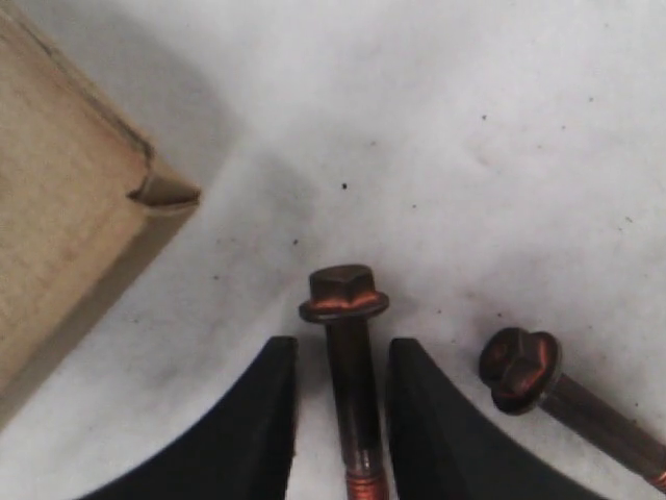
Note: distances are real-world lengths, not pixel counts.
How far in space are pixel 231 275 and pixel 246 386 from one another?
42mm

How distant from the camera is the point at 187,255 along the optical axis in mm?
127

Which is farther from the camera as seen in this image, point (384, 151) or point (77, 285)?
point (384, 151)

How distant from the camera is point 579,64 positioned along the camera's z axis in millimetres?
126

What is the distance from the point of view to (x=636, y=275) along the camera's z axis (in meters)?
0.129

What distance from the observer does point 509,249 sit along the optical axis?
12.8 cm

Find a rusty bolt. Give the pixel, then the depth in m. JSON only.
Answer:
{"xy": [352, 365], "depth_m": 0.117}

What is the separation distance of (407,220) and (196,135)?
0.184 feet

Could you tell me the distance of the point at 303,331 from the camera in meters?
0.128

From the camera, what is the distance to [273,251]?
5.02 inches

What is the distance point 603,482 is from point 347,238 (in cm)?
9.0

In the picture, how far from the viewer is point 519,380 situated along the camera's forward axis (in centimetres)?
11.6

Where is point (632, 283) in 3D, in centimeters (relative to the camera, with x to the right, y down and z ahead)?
(7.4, 1.4, 12.9)

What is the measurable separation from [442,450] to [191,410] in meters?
0.077

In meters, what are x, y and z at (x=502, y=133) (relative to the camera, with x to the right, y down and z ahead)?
(0.041, -0.023, 0.127)

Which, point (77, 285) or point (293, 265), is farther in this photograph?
point (293, 265)

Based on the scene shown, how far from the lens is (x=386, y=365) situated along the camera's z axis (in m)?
0.129

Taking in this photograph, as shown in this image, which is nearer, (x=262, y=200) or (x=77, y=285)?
(x=77, y=285)
